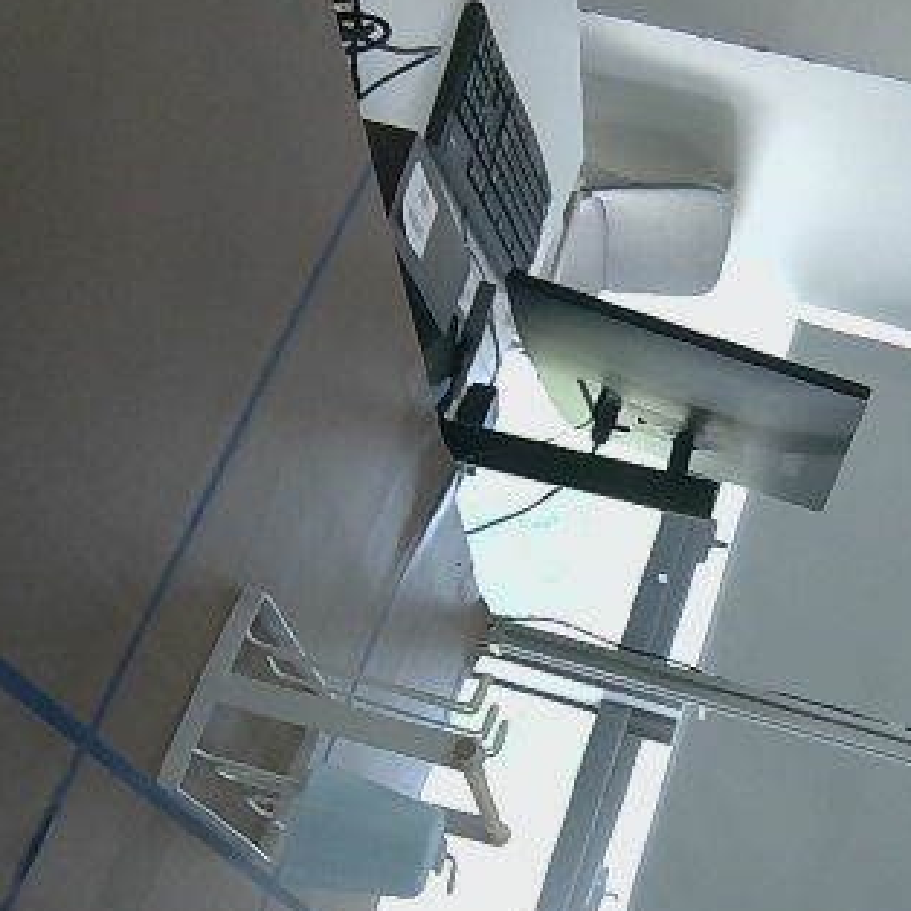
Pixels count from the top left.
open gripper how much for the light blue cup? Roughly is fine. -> 4 in.
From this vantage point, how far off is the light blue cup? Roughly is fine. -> 31 in.
